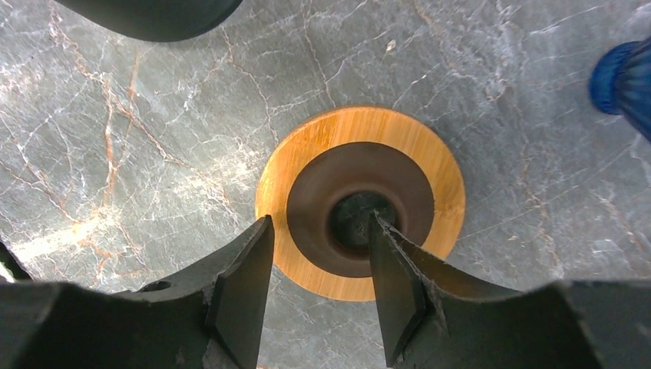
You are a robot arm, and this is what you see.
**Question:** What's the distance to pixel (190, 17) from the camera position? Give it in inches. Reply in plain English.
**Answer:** The camera is separated from pixel (190, 17) by 5.2 in.

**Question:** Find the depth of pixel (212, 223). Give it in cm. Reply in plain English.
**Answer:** Pixel (212, 223) appears at a camera distance of 17.4 cm.

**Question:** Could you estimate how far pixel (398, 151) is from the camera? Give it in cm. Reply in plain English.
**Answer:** The distance from the camera to pixel (398, 151) is 14.7 cm.

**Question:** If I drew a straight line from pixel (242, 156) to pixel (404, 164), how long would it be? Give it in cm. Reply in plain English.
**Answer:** Pixel (242, 156) and pixel (404, 164) sit about 7.7 cm from each other.

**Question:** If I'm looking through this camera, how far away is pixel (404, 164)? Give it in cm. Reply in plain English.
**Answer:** From where the picture was taken, pixel (404, 164) is about 14.7 cm away.

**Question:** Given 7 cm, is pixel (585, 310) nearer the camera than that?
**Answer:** yes

